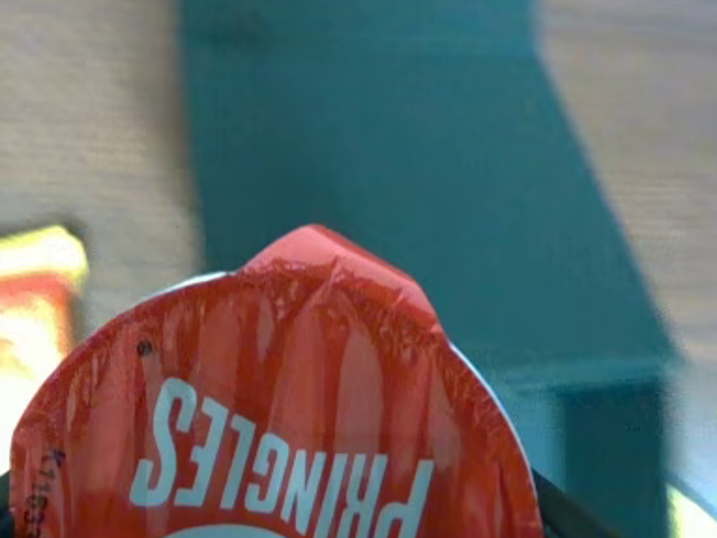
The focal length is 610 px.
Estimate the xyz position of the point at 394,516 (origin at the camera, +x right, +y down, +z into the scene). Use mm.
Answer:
(4, 28, 70)

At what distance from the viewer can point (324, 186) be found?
0.309m

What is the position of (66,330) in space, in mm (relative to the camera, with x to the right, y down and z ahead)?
(-125, 26, 245)

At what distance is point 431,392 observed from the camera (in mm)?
73

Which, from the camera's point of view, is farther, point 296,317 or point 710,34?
point 710,34

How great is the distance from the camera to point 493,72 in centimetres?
34.7

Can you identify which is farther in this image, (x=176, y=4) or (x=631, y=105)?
(x=631, y=105)

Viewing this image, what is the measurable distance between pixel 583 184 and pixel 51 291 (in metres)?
0.251

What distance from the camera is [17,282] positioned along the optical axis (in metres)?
0.235

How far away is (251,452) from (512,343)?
0.641ft

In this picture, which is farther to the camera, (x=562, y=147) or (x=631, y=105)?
(x=631, y=105)

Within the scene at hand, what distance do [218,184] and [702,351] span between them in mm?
307

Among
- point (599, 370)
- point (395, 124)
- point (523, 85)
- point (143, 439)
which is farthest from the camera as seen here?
point (523, 85)

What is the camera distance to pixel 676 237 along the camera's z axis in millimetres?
392

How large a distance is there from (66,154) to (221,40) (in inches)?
3.69

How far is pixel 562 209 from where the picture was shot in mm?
299

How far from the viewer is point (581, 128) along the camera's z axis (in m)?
0.369

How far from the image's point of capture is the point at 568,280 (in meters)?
0.276

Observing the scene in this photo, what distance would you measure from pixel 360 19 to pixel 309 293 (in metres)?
0.277

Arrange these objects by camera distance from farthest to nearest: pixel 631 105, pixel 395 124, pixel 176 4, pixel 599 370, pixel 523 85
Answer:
pixel 631 105 → pixel 523 85 → pixel 395 124 → pixel 176 4 → pixel 599 370

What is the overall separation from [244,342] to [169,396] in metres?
0.011

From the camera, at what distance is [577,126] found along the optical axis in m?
0.368

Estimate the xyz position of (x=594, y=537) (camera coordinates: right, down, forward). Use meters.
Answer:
(0.026, 0.030, 0.071)
